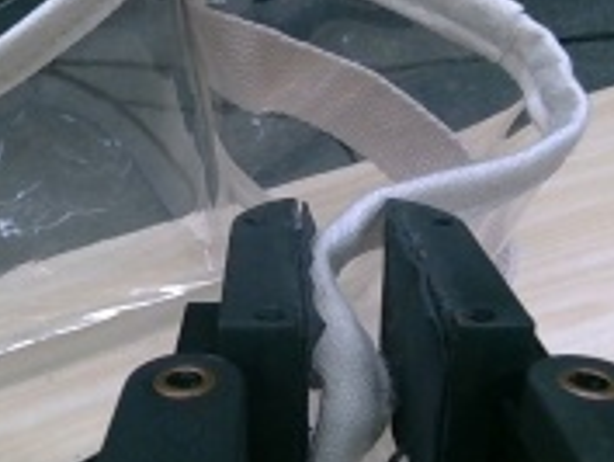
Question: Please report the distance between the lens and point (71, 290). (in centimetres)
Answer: Approximately 34.3 cm

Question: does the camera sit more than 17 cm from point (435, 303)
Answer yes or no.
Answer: No

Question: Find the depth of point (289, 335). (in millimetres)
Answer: Approximately 78 mm

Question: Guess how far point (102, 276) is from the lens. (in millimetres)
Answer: Approximately 346 mm

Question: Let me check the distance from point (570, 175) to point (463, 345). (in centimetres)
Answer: Approximately 29.9 cm

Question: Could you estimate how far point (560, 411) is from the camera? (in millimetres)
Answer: Approximately 68 mm

